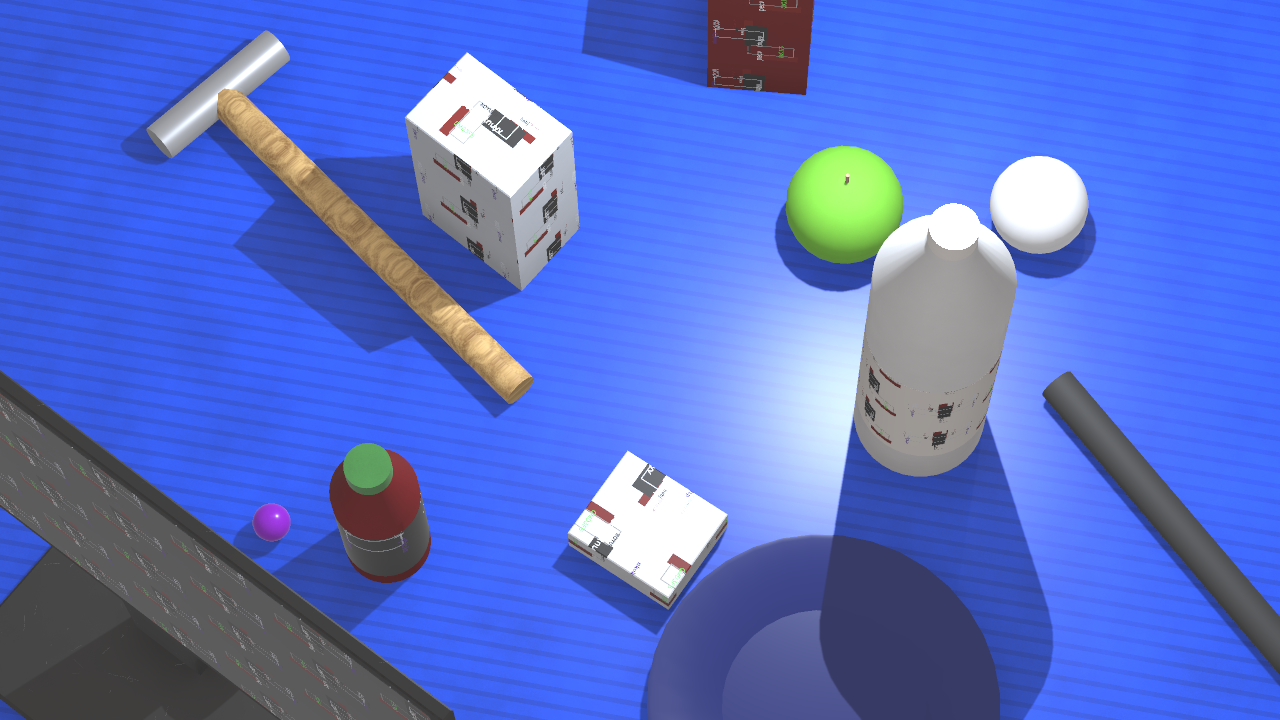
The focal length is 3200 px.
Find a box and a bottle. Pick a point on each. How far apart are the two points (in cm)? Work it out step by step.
Box: at (648, 530), depth ~ 210.5 cm
Bottle: at (933, 341), depth ~ 192.7 cm
Offset across the image ~ 21.1 cm
Depth offset = 210.5 - 192.7 = 17.8 cm
Straight-line distance = sqrt(offset across the image**2 + depth offset**2) = sqrt(21.1**2 + 17.8**2) = 27.6 cm
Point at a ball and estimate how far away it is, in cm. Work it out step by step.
Pixel: (1039, 204)
Opposite edges: (1005, 170), (1073, 238)
Span in pixels = sqrt((1073 - 1005)**2 + (238 - 170)**2) = 96 px
Real span ~ 6.5 cm
Distance from the camera = focal length * real span / span in pixels = 3200 * 6.5 / 96 = 216.7 cm
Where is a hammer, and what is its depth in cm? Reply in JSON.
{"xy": [330, 204], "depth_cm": 219.7}
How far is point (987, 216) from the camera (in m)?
2.214
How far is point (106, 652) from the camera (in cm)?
209.6
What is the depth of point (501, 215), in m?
2.097
